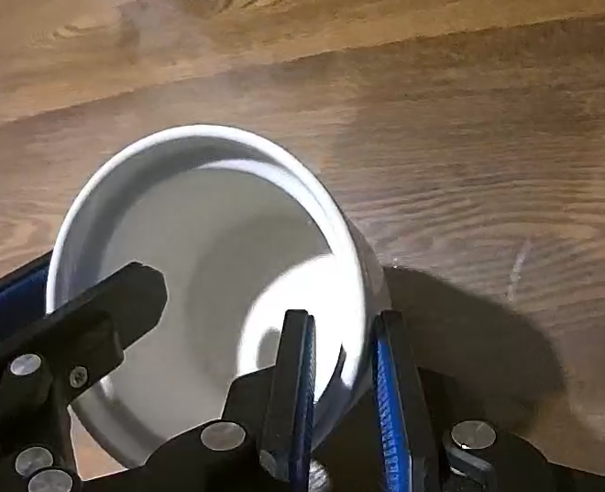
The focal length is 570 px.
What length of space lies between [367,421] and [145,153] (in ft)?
0.397

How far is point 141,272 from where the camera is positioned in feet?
0.446

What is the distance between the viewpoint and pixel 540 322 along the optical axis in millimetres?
184

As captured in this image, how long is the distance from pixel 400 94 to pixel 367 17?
0.173ft

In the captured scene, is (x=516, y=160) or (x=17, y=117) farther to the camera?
(x=17, y=117)

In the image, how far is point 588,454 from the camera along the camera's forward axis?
6.38 inches

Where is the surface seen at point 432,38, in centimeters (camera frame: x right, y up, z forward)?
(6.0, 9.6, 24.4)

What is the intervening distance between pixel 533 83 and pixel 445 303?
3.96 inches

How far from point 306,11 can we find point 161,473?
25.8 cm

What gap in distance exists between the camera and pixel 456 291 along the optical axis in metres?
0.200

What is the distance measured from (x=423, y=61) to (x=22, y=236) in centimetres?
23.8

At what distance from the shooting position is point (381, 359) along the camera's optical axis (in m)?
0.105

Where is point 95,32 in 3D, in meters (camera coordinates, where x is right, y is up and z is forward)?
(-0.143, 0.141, 0.347)

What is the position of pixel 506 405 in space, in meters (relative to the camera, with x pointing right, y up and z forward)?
(0.068, -0.056, 0.179)

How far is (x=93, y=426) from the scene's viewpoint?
0.129 metres

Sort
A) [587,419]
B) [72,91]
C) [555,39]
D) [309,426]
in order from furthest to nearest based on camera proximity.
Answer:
[72,91] → [555,39] → [587,419] → [309,426]

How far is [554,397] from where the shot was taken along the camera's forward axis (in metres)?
0.174

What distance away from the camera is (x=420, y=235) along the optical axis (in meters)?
0.213

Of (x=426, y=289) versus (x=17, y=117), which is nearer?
(x=426, y=289)

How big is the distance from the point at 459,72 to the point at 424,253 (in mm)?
85

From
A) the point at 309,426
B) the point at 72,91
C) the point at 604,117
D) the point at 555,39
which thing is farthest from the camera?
the point at 72,91

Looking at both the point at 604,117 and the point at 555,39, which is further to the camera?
the point at 555,39

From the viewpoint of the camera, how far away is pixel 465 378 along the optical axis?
0.188 m
